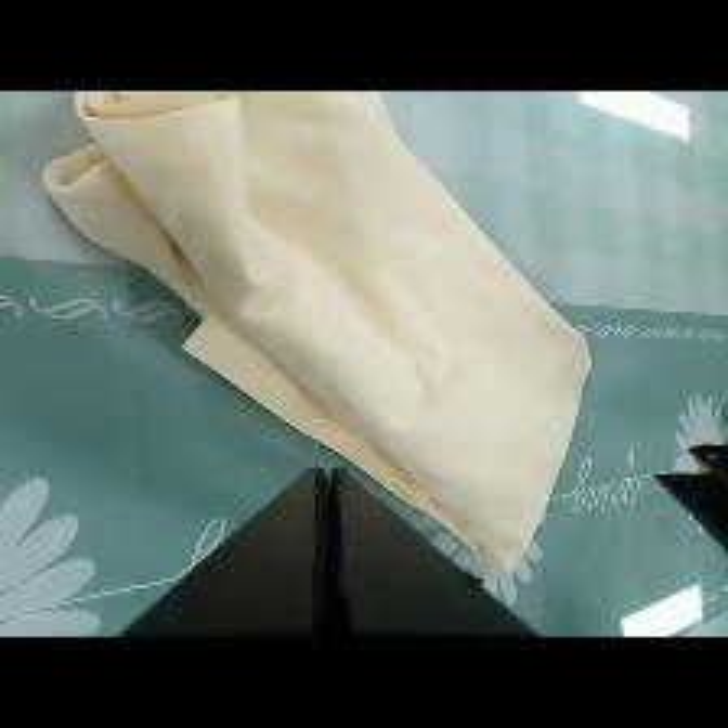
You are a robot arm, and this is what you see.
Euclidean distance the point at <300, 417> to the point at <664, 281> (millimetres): 423
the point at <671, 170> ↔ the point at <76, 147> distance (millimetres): 557
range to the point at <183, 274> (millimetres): 343
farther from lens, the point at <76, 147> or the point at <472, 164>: point at <472, 164>
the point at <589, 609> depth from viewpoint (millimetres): 543
